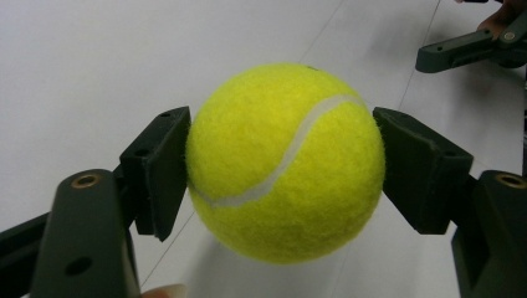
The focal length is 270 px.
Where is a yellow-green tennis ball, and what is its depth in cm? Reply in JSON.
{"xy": [286, 150], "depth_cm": 7.5}
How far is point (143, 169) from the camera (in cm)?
7.3
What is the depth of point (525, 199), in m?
0.063
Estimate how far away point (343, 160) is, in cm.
7.7
